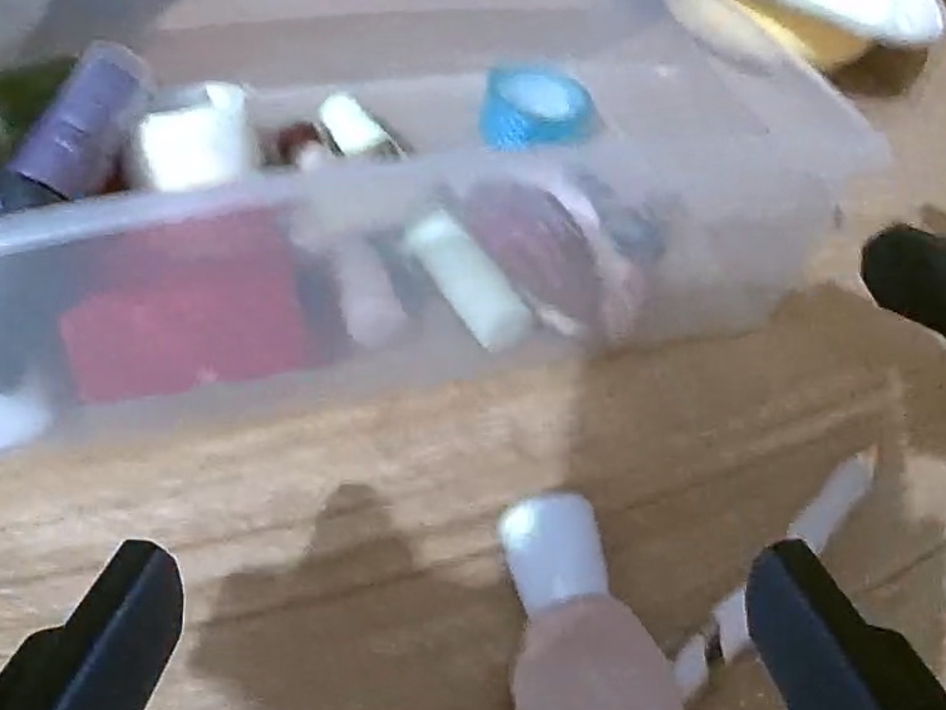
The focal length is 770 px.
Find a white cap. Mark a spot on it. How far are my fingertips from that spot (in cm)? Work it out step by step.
Where the fingertips would meet: at (463, 542), depth: about 13.1 cm
White cap: at (553, 551), depth: about 15.0 cm
Ahead = object depth - fingertip depth = 15.0 - 13.1 = 1.9 cm
Right of the fingertips: about 1.8 cm
Down from the fingertips: about 0.7 cm
Total distance = sqrt(ahead^2 + right^2 + down^2) = sqrt(1.9^2 + 1.8^2 + 0.7^2) = 2.7 cm
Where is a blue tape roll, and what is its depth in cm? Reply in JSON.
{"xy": [536, 104], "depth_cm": 26.6}
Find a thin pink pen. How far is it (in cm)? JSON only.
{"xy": [832, 507], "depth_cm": 19.1}
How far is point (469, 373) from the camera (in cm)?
20.1
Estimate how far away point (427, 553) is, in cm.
16.9
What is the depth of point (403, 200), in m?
0.141
